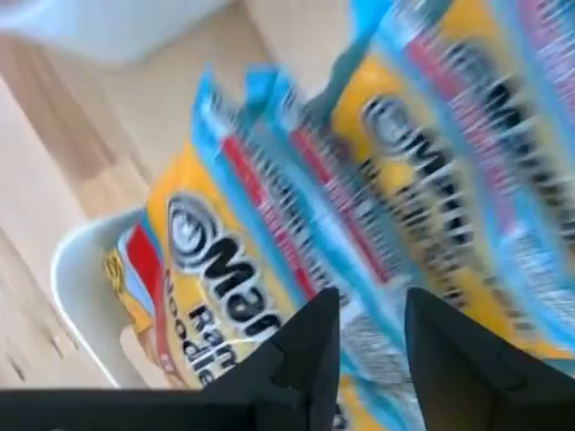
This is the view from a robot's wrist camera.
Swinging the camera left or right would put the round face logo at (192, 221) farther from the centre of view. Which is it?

Right.

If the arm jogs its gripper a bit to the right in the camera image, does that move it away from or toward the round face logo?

Away from.

